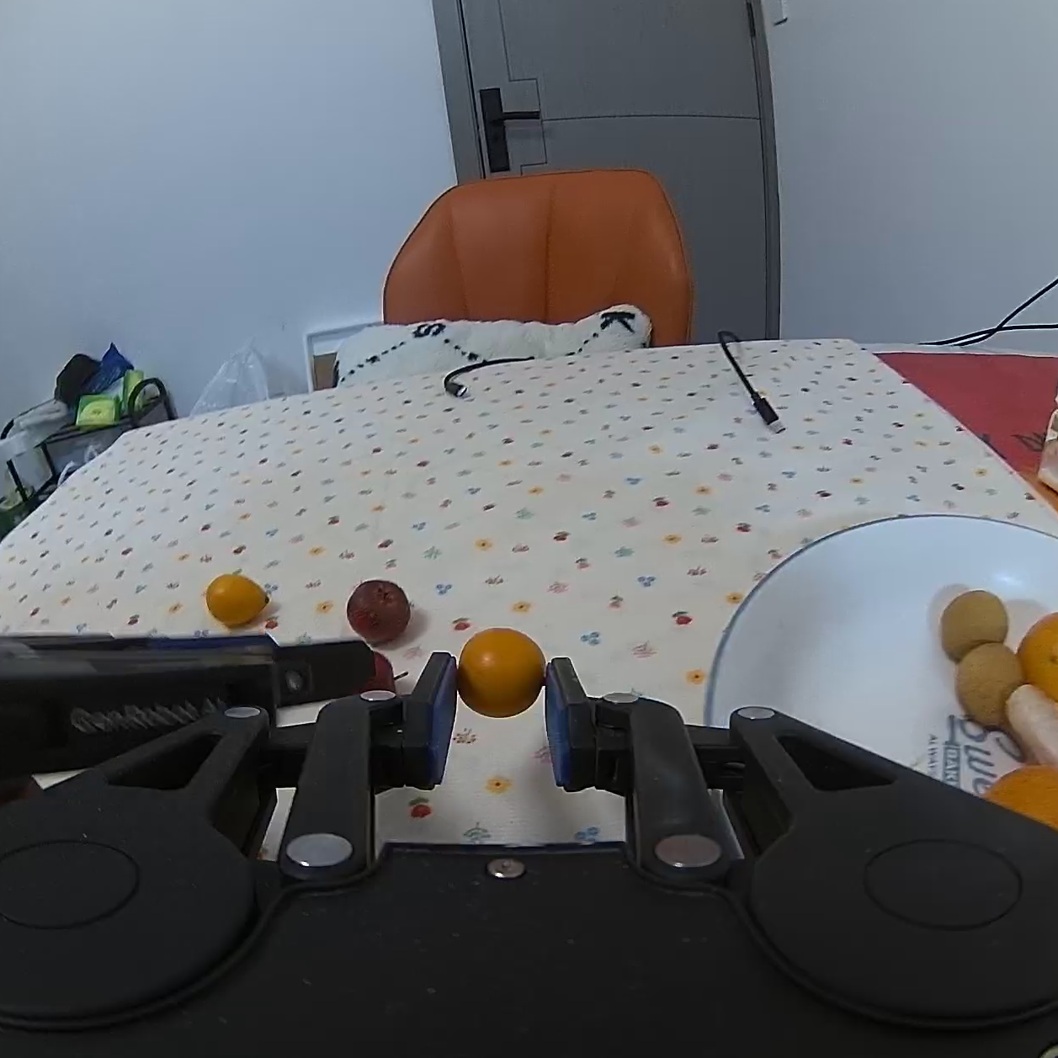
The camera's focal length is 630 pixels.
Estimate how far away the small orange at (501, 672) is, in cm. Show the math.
Actual size ≈ 2.0 cm
Edges: (501, 628), (501, 718)
Apparent size = 718 - 628 = 90 px
Distance from the camera = focal length × actual size / apparent size = 630 × 2.0 / 90 = 14.0 cm
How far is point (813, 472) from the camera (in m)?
0.320
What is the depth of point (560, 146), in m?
1.429
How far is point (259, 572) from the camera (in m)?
0.303
